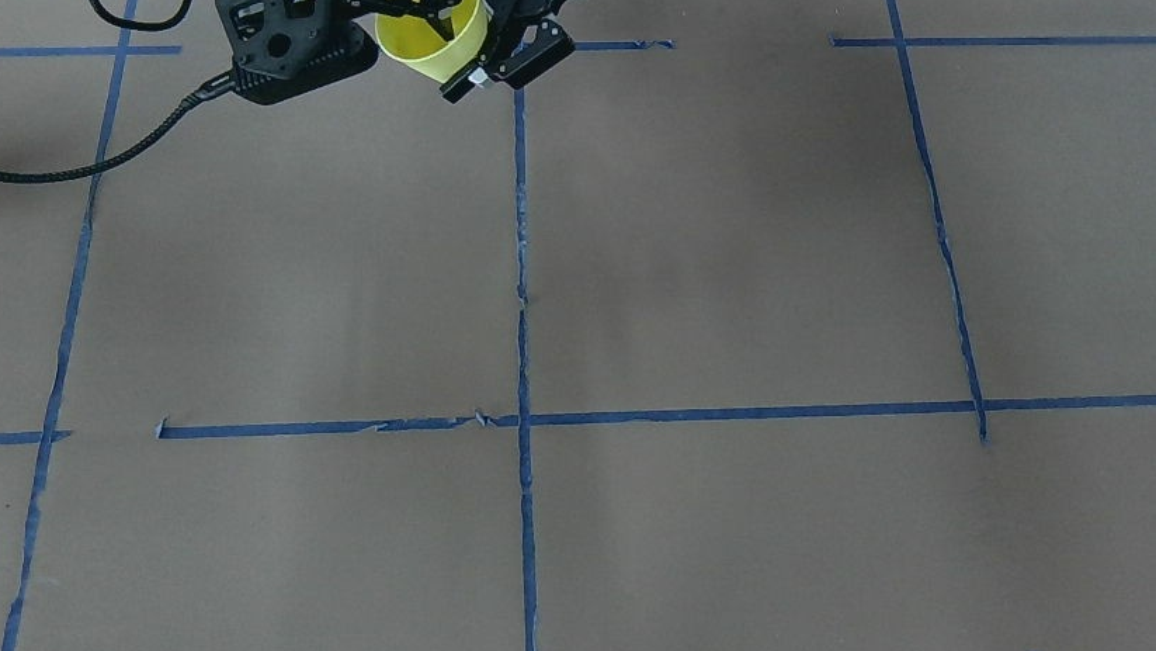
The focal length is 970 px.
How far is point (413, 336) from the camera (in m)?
0.860
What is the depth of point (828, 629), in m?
0.777
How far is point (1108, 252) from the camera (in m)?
0.928
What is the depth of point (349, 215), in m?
0.910
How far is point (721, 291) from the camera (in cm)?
89.2
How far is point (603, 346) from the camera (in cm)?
86.7
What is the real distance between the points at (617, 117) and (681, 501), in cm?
38.8
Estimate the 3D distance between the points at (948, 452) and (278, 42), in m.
0.631
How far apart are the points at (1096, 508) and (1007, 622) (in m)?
0.130
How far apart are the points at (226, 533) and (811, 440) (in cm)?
49.2
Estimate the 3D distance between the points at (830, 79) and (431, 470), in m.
0.564
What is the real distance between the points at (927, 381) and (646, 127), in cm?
36.0
